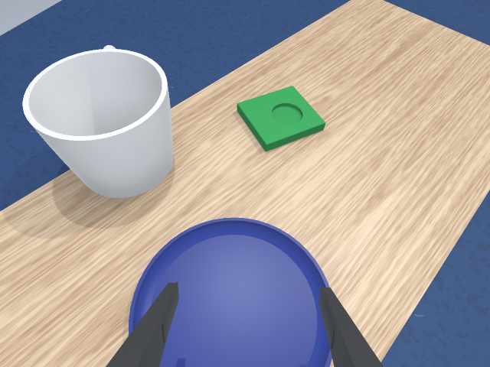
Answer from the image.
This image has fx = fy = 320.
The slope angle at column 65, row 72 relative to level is 87 deg.
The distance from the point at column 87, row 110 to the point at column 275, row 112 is 168 millimeters.
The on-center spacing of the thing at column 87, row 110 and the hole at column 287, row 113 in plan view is 153 millimeters.
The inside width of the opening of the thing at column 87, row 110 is 86 millimeters.
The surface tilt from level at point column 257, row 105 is 0 deg.
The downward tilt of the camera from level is 56 deg.
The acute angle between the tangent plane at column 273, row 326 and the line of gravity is 90 deg.
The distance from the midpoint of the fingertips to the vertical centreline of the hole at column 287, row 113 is 191 millimeters.
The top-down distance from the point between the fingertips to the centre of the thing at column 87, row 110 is 169 millimeters.
